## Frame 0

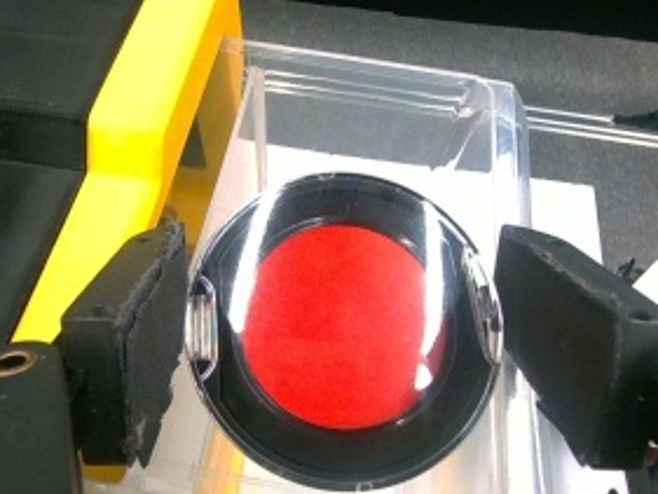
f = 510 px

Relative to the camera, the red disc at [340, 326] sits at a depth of 85 mm.
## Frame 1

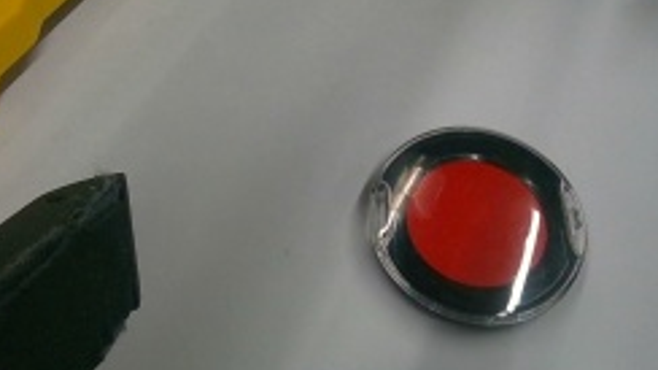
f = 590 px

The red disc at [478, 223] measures 38 mm across.
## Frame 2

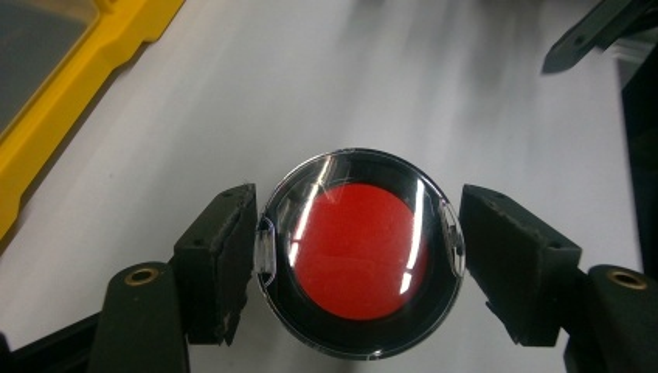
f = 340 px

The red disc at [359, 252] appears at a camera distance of 84 mm.
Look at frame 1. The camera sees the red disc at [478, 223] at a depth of 167 mm.
